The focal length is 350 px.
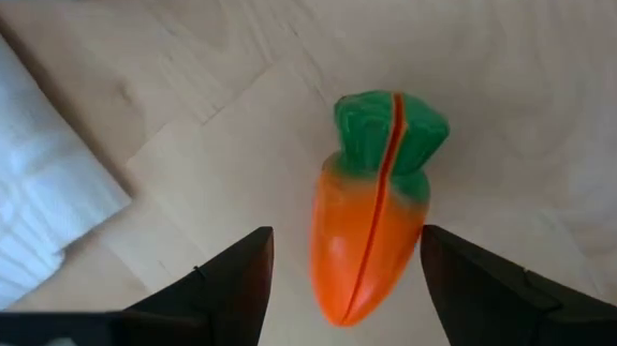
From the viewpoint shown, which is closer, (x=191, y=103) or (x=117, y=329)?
(x=117, y=329)

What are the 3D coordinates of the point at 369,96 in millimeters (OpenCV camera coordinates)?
(17, -22, 99)

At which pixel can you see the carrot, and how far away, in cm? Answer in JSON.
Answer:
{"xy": [376, 205], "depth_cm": 9.8}

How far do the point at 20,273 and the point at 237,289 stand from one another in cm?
18.3

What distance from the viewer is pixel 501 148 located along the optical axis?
0.113 meters

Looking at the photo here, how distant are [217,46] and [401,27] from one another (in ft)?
0.209

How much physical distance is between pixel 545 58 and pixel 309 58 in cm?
7.2

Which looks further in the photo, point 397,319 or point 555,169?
point 397,319

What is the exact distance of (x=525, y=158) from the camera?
11.2 centimetres

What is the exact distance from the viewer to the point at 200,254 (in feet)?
0.529

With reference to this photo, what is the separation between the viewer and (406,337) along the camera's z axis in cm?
14.9

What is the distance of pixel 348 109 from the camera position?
9.6cm

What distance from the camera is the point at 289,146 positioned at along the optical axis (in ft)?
0.430

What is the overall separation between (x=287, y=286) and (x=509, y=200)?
9.6cm

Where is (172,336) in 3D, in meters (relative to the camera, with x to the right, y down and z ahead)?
(-0.018, 0.022, 0.046)

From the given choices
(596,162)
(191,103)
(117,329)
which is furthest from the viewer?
(191,103)

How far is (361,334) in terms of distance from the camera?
155mm

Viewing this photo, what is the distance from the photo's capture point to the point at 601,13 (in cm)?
9.5
